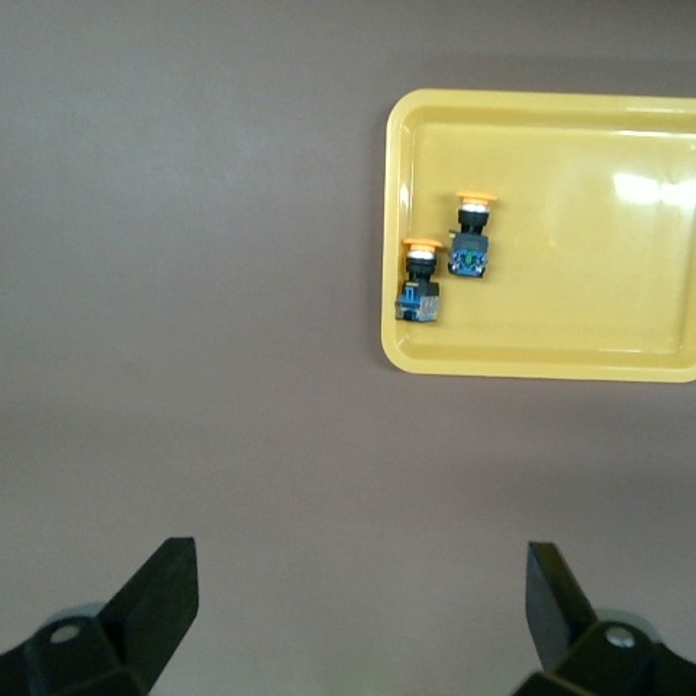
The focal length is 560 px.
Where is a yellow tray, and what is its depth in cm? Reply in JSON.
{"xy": [618, 290], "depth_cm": 56.4}
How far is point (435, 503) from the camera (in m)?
0.606
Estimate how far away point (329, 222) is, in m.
0.557
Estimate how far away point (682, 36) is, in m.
0.520
